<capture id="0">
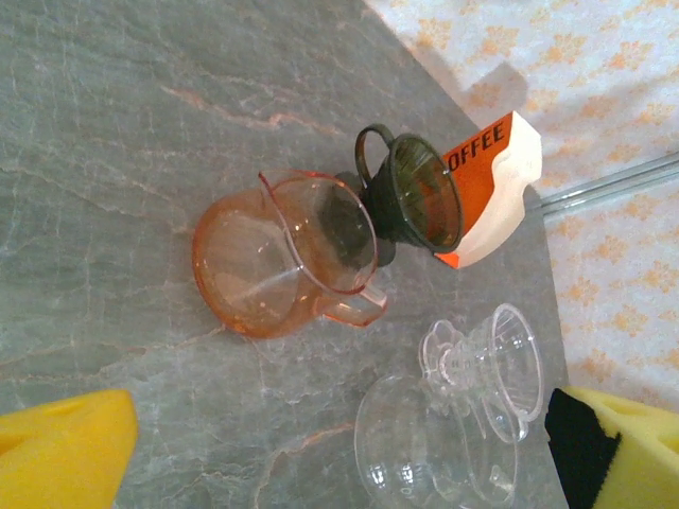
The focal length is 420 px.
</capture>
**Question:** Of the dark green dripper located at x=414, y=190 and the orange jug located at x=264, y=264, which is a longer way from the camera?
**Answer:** The dark green dripper.

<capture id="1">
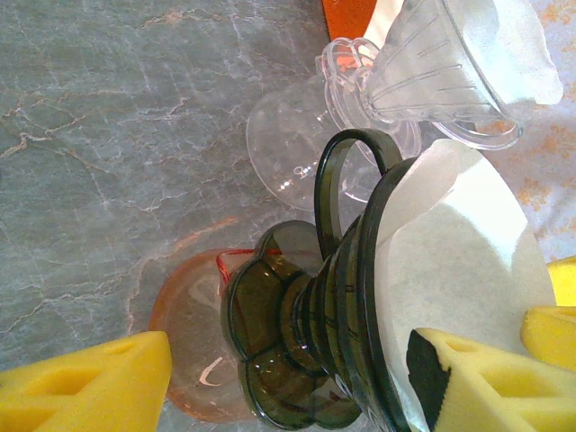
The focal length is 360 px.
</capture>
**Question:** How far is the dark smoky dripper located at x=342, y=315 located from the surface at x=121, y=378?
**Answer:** 2.2 inches.

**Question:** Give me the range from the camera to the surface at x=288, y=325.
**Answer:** 6.1 inches.

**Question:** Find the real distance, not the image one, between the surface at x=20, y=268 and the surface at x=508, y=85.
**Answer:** 9.9 inches.

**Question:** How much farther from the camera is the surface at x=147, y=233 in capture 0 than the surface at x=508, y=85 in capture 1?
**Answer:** 3.8 inches.

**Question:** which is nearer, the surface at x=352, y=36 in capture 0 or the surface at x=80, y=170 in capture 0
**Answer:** The surface at x=80, y=170 in capture 0.

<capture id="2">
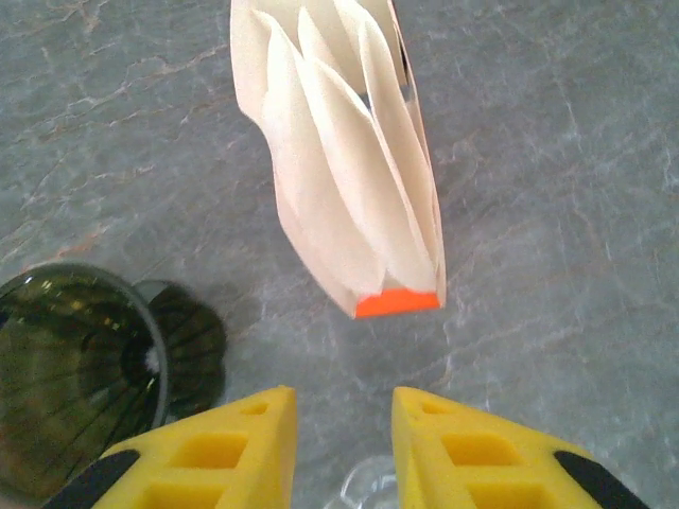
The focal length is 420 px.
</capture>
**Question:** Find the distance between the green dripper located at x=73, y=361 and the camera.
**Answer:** 8.7 inches.

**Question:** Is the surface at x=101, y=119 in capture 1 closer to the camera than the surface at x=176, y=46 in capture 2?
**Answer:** Yep.

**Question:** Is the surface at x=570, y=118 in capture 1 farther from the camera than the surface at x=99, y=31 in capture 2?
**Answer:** Yep.

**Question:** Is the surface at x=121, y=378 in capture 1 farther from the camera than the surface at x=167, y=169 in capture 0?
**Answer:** Nope.

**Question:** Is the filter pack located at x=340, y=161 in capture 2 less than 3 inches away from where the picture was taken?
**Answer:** Nope.

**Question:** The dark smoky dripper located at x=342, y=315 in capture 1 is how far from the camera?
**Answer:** 3.9 inches.

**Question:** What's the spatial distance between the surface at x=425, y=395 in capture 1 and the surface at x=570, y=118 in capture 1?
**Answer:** 27.1 inches.

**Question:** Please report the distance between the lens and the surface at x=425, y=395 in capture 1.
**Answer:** 3.2 inches.

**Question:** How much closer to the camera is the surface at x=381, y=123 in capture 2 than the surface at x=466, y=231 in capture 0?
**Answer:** 12.1 inches.

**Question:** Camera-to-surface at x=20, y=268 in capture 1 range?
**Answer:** 7.0 inches.

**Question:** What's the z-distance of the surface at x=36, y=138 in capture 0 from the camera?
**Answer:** 8.8 inches.

